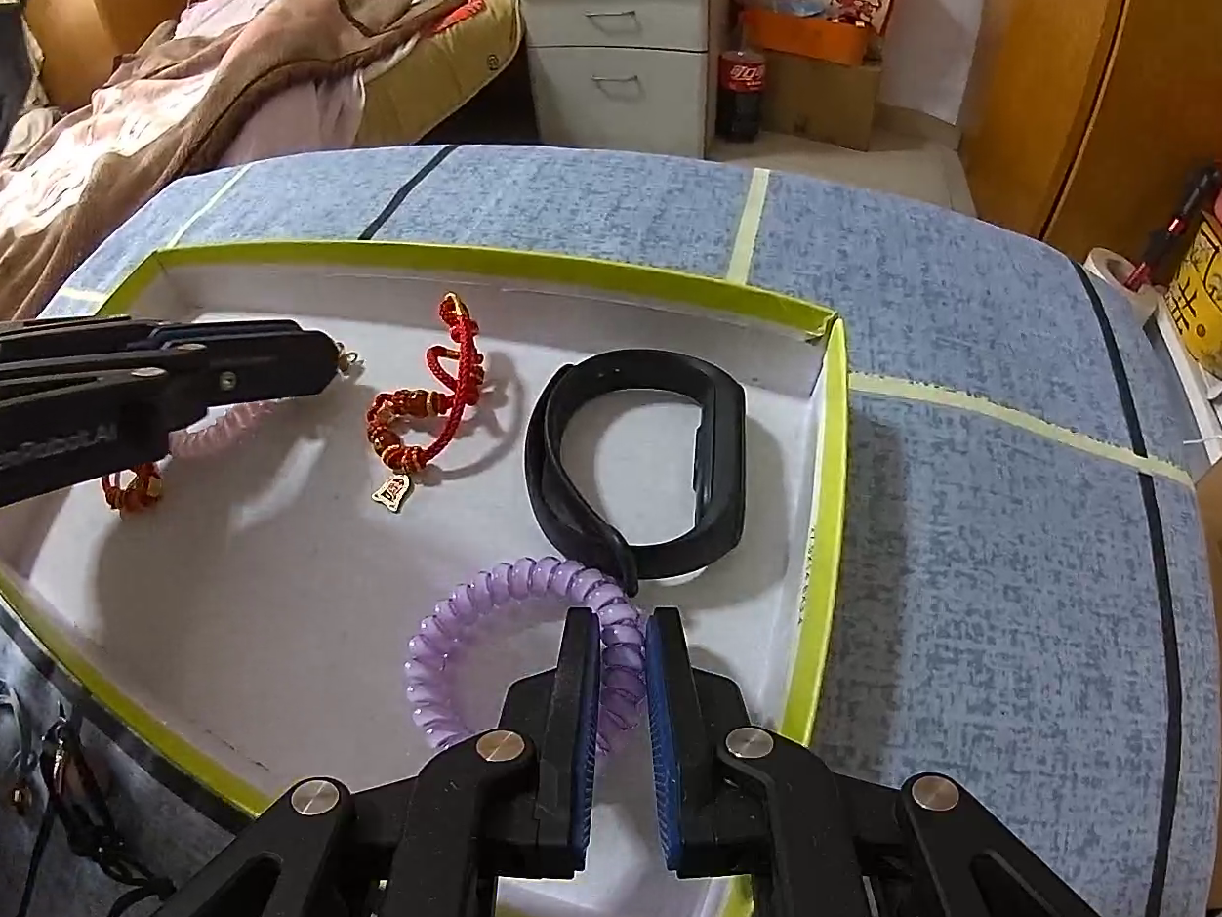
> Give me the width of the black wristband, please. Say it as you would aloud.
five centimetres
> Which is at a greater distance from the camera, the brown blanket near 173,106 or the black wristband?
the brown blanket
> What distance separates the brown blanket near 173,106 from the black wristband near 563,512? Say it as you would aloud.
one hundred seventeen centimetres
